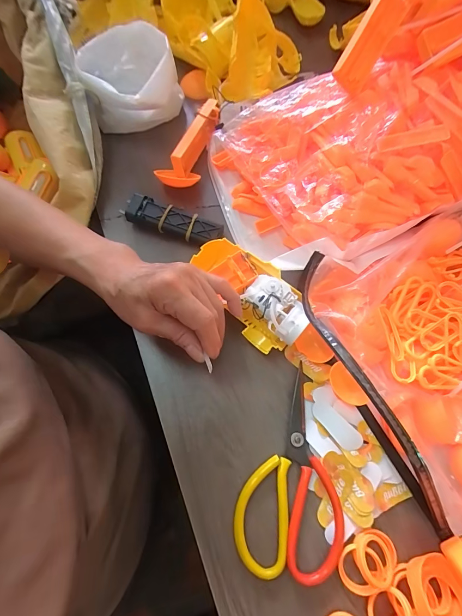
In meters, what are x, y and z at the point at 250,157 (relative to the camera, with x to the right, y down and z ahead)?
(0.023, -0.171, 0.357)

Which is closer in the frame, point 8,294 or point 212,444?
point 212,444

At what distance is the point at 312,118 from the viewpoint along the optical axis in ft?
1.109

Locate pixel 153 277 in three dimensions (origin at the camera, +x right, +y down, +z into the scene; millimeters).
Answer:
(-58, -23, 238)

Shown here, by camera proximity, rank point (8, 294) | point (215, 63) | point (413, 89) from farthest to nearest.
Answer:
point (215, 63), point (8, 294), point (413, 89)

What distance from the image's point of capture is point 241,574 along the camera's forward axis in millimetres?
262

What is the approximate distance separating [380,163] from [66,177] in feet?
1.072

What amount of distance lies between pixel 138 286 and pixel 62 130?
0.260 meters

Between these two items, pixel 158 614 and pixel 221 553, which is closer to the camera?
pixel 221 553

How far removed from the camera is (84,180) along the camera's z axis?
0.362m

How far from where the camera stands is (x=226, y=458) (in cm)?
29.4

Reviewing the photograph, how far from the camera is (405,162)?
0.986 feet

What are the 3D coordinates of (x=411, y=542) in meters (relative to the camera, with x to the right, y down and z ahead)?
(0.158, 0.205, 0.275)

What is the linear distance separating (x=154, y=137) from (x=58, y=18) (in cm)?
18.0

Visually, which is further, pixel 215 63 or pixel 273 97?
pixel 215 63

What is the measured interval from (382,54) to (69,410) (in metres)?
0.466

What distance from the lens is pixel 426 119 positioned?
0.976 feet

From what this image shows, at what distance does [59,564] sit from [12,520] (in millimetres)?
41

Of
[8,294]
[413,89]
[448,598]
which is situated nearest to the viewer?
[448,598]

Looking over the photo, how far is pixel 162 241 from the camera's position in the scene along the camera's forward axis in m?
0.378

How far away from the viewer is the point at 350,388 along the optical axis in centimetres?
30.5

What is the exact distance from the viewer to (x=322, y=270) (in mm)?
320
